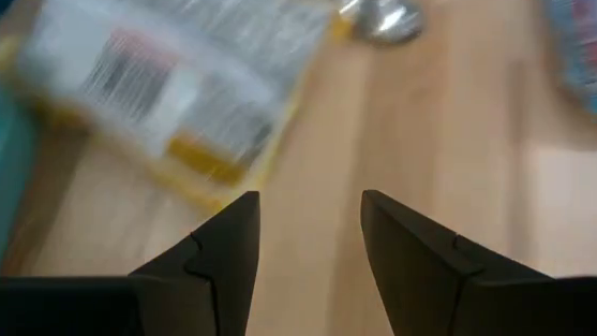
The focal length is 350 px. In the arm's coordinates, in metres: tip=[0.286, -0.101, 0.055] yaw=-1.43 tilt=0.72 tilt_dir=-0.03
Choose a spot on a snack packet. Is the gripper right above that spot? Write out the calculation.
Snack packet: pixel (169, 89)
Where the gripper would land: (286, 232)
Error right in the image ~ -0.052 m
Error up in the image ~ 0.048 m
Image right, in the arm's axes = (cos(yaw), sin(yaw)) = (cos(-1.43), sin(-1.43)) = (0.140, -0.990)
Image up, in the arm's axes = (-sin(yaw), cos(yaw)) = (0.990, 0.140)
Move = error right * image right + error up * image up = -0.052 * (0.140, -0.990) + 0.048 * (0.990, 0.140) = (0.040, 0.058) m
Goal = tip + move = (0.286, -0.101) + (0.040, 0.058) = (0.326, -0.043) m
Length of the move = sqrt(0.040**2 + 0.058**2) = 0.070 m
Lined up (within 0.02 m)? 0.070 >= 0.02, so no
